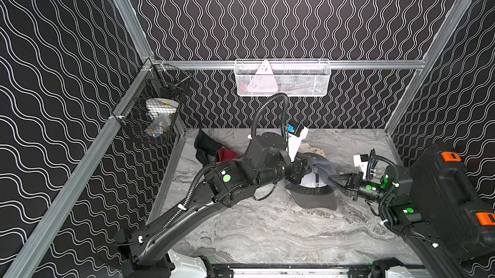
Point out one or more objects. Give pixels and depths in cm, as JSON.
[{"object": "black orange tool case", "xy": [440, 178], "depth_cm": 76.0}]
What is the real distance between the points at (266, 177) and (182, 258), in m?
0.32
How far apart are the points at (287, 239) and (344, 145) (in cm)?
59.2
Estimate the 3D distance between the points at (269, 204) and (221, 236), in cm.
23.4
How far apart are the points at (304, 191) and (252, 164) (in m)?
0.42
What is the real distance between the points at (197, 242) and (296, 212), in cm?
41.6
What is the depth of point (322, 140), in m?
1.19
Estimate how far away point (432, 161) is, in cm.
79.4
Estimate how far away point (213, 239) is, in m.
0.86
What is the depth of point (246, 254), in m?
0.82
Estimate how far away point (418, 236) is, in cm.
50.6
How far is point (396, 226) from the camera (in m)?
0.56
